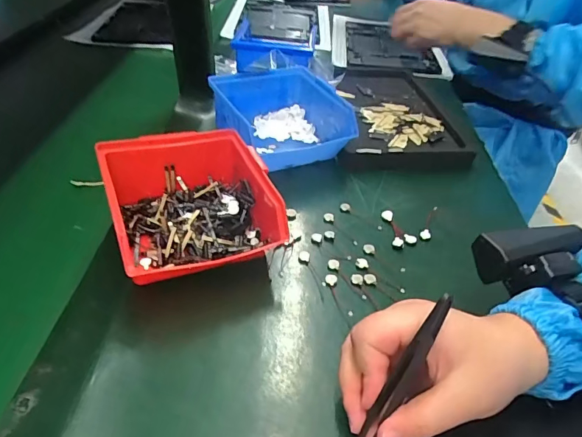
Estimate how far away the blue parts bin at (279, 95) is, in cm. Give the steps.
Edges: (215, 119), (357, 119)
Real size ≈ 15.8 cm
Size in pixels = 357 - 215 = 142 px
Focal length ≈ 430 px
Depth = focal length × real size / size in pixels = 430 × 15.8 / 142 = 47.8 cm
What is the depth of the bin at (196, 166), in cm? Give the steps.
Edges: (116, 241), (284, 200)
Real size ≈ 14.2 cm
Size in pixels = √((284 - 116)² + (241 - 200)²) = 173 px
Depth = focal length × real size / size in pixels = 430 × 14.2 / 173 = 35.3 cm
